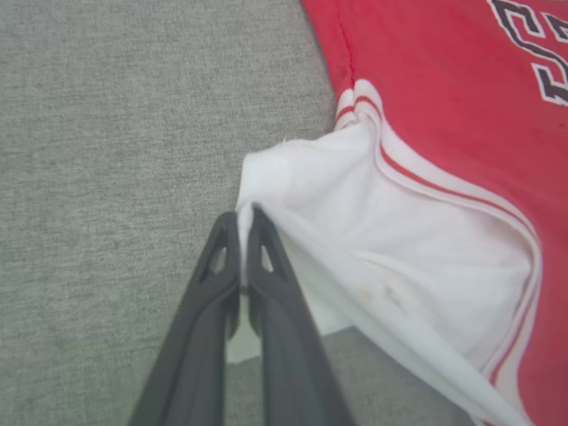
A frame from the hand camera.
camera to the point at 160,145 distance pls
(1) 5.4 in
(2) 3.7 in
(1)

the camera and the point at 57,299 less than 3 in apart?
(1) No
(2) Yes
(1)

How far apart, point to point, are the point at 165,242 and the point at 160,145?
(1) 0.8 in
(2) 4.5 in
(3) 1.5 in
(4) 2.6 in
(3)

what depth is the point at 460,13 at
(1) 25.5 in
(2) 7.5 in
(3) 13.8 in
(2)

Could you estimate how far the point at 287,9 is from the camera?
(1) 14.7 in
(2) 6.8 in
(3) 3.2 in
(2)

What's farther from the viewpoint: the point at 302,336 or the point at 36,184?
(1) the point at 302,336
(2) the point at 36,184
(2)

